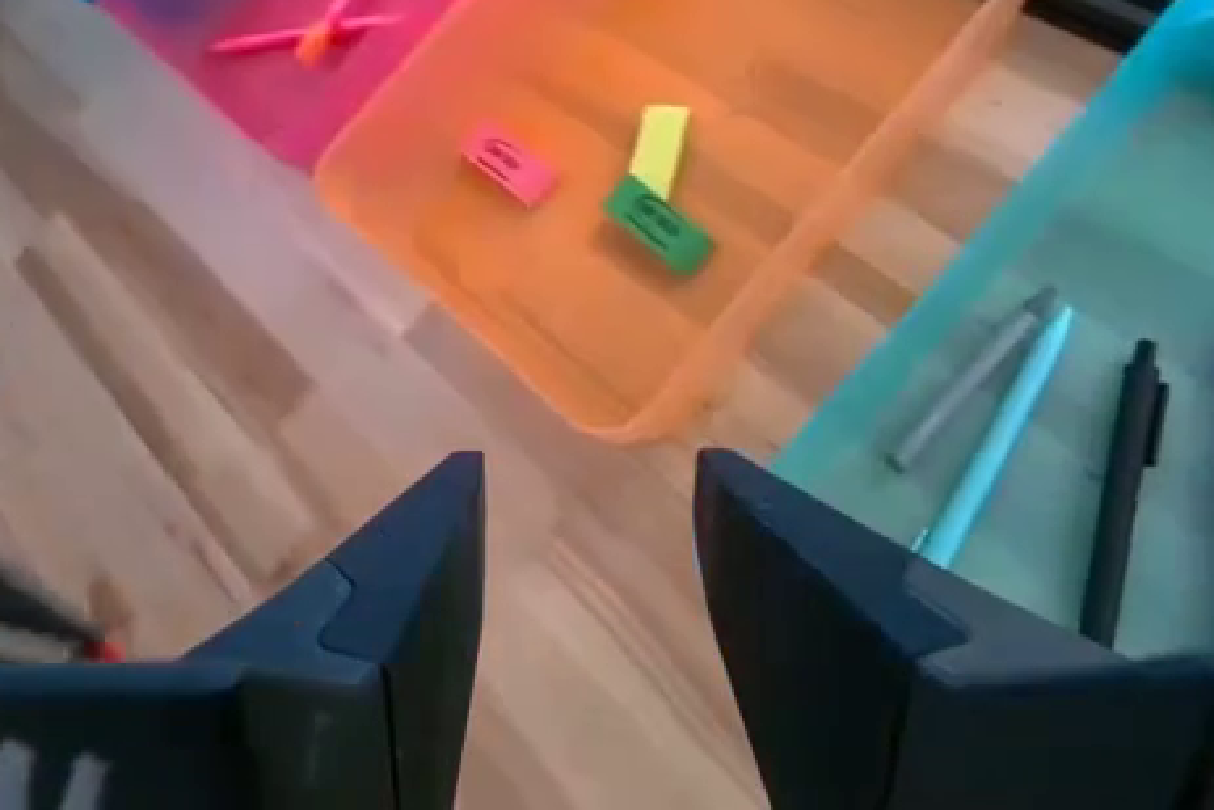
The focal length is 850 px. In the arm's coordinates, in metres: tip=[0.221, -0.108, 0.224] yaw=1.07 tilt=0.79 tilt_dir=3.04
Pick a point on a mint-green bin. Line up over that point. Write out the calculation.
Mint-green bin: pixel (1170, 218)
Where the gripper would land: (782, 598)
Offset right in the picture ≈ 0.152 m
Offset up in the picture ≈ 0.129 m
Picture right, in the arm's axes = (cos(yaw), sin(yaw)) = (cos(1.07), sin(1.07)) = (0.480, 0.877)
Picture up, in the arm's axes = (-sin(yaw), cos(yaw)) = (-0.877, 0.480)
Move = offset right × picture right + offset up × picture up = 0.152 × (0.480, 0.877) + 0.129 × (-0.877, 0.480) = (-0.040, 0.195) m
Target = tip + move = (0.221, -0.108) + (-0.040, 0.195) = (0.181, 0.087) m
Length of the move = √((-0.040)² + 0.195²) = 0.199 m
Lined up to begin with (within 0.02 m)? 0.199 ≥ 0.02, so no
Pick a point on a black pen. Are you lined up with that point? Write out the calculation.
Black pen: pixel (1141, 407)
Where the gripper would land: (782, 598)
Offset right in the picture ≈ 0.126 m
Offset up in the picture ≈ 0.059 m
Picture right, in the arm's axes = (cos(yaw), sin(yaw)) = (cos(1.07), sin(1.07)) = (0.480, 0.877)
Picture up, in the arm's axes = (-sin(yaw), cos(yaw)) = (-0.877, 0.480)
Move = offset right × picture right + offset up × picture up = 0.126 × (0.480, 0.877) + 0.059 × (-0.877, 0.480) = (0.009, 0.139) m
Target = tip + move = (0.221, -0.108) + (0.009, 0.139) = (0.230, 0.031) m
Length of the move = √(0.009² + 0.139²) = 0.139 m
Lined up (within 0.02 m)? 0.139 ≥ 0.02, so no
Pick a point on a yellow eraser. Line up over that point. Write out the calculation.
Yellow eraser: pixel (664, 127)
Where the gripper would land: (782, 598)
Offset right in the picture ≈ -0.028 m
Offset up in the picture ≈ 0.203 m
Picture right, in the arm's axes = (cos(yaw), sin(yaw)) = (cos(1.07), sin(1.07)) = (0.480, 0.877)
Picture up, in the arm's axes = (-sin(yaw), cos(yaw)) = (-0.877, 0.480)
Move = offset right × picture right + offset up × picture up = -0.028 × (0.480, 0.877) + 0.203 × (-0.877, 0.480) = (-0.191, 0.073) m
Target = tip + move = (0.221, -0.108) + (-0.191, 0.073) = (0.030, -0.035) m
Length of the move = √((-0.191)² + 0.073²) = 0.204 m
Lined up to begin with (within 0.02 m)? 0.204 ≥ 0.02, so no
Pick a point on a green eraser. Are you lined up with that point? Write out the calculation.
Green eraser: pixel (641, 211)
Where the gripper would land: (782, 598)
Offset right in the picture ≈ -0.040 m
Offset up in the picture ≈ 0.161 m
Picture right, in the arm's axes = (cos(yaw), sin(yaw)) = (cos(1.07), sin(1.07)) = (0.480, 0.877)
Picture up, in the arm's axes = (-sin(yaw), cos(yaw)) = (-0.877, 0.480)
Move = offset right × picture right + offset up × picture up = -0.040 × (0.480, 0.877) + 0.161 × (-0.877, 0.480) = (-0.160, 0.042) m
Target = tip + move = (0.221, -0.108) + (-0.160, 0.042) = (0.061, -0.066) m
Length of the move = √((-0.160)² + 0.042²) = 0.165 m
Lined up (within 0.02 m)? 0.165 ≥ 0.02, so no
